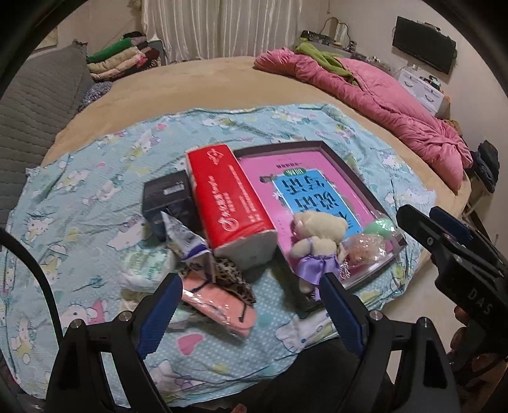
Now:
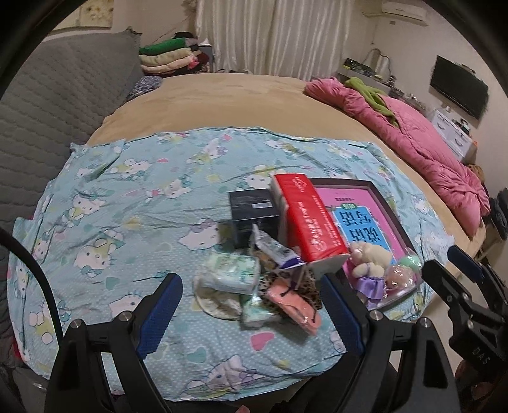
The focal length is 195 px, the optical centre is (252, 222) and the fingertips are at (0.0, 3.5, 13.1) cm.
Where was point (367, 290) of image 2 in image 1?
[310, 274]
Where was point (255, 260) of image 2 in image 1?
[166, 253]
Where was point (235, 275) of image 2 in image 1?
[143, 273]
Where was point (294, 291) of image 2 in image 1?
[213, 284]
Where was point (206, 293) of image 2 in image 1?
[129, 295]
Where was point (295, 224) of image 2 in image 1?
[202, 204]
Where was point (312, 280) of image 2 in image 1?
[227, 269]
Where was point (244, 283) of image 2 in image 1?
[150, 281]
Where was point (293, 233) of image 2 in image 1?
[201, 214]
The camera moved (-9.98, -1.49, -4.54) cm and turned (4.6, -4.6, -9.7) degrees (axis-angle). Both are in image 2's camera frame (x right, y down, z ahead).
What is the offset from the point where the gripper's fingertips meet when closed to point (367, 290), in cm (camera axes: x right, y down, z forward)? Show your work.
Same point in image 1: (310, 274)
Lens distortion: too large to triangulate
Estimated depth ~ 23.8 cm
Right of the camera ~ 16.8 cm
Down from the camera ~ 10.0 cm
Offset = (right, down, depth) - fingertips = (16.8, 10.0, 23.8) - (0.0, 3.5, 13.1) = (16.8, 6.5, 10.7) cm
Would the fingertips close on that exact spot? no
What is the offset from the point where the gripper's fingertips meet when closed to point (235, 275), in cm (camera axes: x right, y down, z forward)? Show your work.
Same point in image 1: (143, 273)
Lens distortion: too large to triangulate
Estimated depth ~ 25.1 cm
Right of the camera ~ -2.3 cm
Down from the camera ~ 7.0 cm
Offset = (right, down, depth) - fingertips = (-2.3, 7.0, 25.1) - (0.0, 3.5, 13.1) = (-2.3, 3.5, 12.0) cm
Would the fingertips close on that exact spot? no
